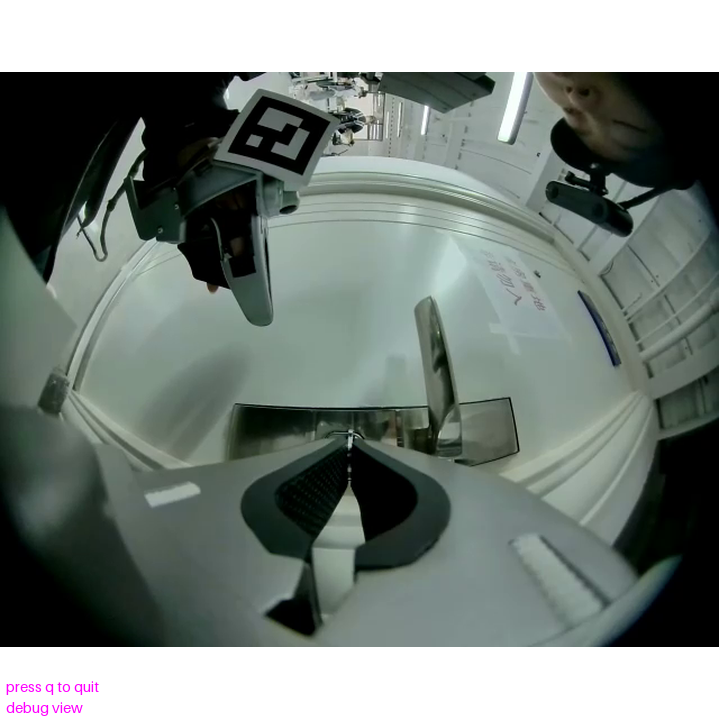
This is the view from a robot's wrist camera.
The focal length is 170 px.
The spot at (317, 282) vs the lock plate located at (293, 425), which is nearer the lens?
lock plate located at (293, 425)
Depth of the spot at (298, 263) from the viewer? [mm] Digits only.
277
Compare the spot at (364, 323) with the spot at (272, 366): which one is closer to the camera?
spot at (272, 366)
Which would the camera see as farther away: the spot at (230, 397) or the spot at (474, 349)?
spot at (474, 349)
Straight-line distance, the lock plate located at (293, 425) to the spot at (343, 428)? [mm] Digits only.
50
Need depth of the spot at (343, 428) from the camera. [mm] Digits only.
154
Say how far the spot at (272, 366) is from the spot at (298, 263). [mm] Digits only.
201
